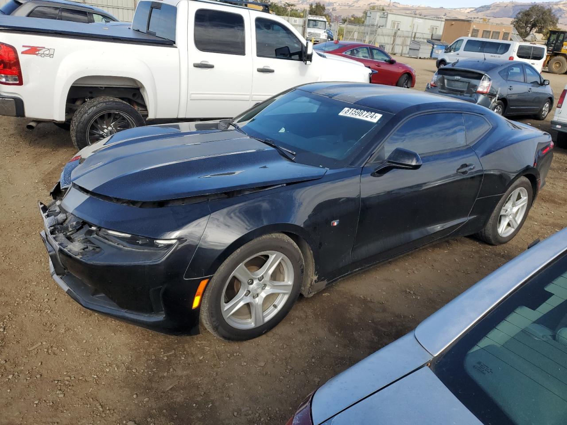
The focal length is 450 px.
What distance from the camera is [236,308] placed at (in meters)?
2.87

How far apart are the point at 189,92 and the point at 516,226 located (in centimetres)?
444

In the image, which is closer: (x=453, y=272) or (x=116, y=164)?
(x=116, y=164)

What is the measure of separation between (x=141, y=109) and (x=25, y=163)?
162 cm

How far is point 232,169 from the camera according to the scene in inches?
118

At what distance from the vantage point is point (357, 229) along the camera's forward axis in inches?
128

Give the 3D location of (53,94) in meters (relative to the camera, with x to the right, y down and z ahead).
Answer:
(-2.72, -1.40, 5.36)

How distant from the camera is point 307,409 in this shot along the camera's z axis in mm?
1506

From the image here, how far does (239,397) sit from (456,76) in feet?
31.6

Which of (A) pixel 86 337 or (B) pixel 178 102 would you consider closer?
(A) pixel 86 337

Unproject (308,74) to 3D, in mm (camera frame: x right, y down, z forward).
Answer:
(415, -2257, 7379)

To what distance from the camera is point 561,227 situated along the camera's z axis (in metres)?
5.36

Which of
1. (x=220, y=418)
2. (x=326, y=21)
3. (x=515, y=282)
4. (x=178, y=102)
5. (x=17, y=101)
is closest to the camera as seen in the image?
(x=515, y=282)

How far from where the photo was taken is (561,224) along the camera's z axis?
5535mm

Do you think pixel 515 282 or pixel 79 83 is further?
pixel 79 83

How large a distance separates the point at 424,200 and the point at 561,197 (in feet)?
13.3

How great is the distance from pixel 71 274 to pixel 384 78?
13224 mm

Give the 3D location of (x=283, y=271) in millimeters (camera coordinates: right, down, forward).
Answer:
(-1, 397, 3039)

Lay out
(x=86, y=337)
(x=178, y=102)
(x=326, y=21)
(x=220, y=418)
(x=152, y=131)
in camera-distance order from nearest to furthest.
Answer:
(x=220, y=418)
(x=86, y=337)
(x=152, y=131)
(x=178, y=102)
(x=326, y=21)

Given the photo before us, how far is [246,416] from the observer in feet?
8.07

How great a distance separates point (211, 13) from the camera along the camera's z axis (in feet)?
20.7

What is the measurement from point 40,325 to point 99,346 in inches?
18.7

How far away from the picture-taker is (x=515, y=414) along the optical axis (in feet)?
4.37
